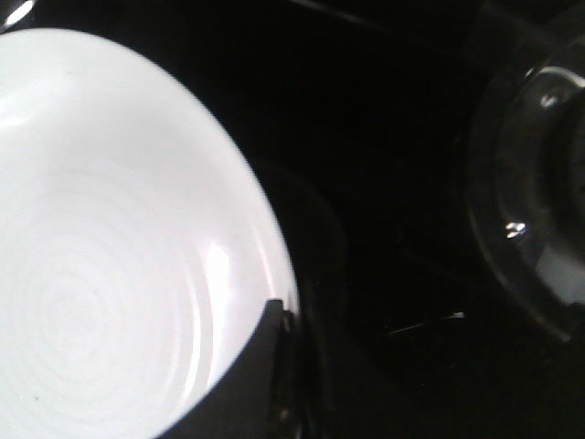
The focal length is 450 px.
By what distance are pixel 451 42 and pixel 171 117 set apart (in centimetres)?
16.3

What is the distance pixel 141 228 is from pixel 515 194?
0.167m

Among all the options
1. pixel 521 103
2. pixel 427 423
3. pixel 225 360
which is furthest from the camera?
pixel 521 103

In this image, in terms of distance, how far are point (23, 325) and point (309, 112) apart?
0.155m

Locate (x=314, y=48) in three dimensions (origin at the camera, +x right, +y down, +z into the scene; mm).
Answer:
(13, -83, 234)

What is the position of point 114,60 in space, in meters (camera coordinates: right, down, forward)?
(-0.048, -0.040, 0.124)

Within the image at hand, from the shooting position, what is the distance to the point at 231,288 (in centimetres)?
12.5

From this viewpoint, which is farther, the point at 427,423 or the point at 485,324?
the point at 485,324

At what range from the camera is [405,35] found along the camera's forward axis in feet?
0.752

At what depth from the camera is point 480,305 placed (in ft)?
0.712

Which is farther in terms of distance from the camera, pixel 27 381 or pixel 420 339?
pixel 420 339

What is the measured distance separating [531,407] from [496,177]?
0.107 metres

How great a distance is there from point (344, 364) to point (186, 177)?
7.4 centimetres

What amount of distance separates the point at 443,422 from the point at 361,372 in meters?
0.015

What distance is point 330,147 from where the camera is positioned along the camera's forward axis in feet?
0.750

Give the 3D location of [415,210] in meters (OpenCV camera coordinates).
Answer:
(0.063, 0.001, 0.225)

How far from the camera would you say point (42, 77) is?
0.129 m

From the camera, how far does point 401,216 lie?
226mm

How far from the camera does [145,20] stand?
25.3 centimetres

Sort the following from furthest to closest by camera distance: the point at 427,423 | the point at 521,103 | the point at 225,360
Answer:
the point at 521,103 → the point at 225,360 → the point at 427,423

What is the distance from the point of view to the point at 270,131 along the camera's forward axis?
0.764 feet

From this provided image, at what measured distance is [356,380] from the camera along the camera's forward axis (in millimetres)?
71

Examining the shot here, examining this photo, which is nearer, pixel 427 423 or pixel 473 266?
pixel 427 423
